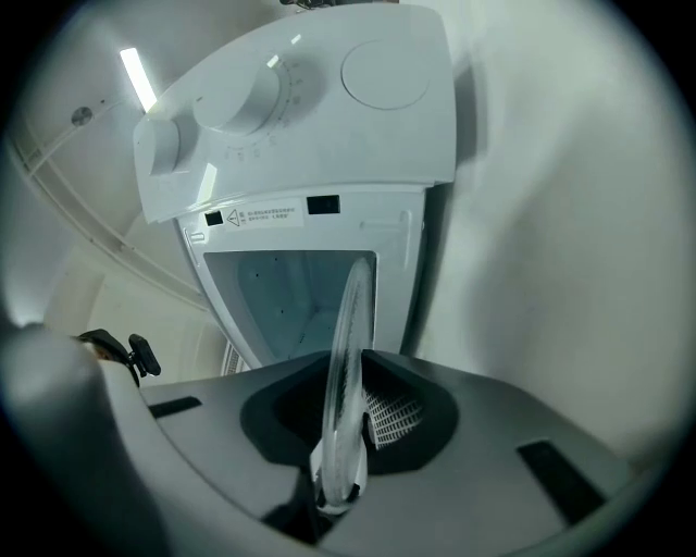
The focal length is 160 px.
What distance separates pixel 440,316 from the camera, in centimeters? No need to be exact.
12
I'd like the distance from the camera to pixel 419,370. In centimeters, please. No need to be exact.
7
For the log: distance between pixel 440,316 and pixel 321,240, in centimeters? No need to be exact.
11
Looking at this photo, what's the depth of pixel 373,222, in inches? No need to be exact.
4
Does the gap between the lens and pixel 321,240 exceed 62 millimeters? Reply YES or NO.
YES
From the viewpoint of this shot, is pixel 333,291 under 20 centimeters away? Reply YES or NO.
NO
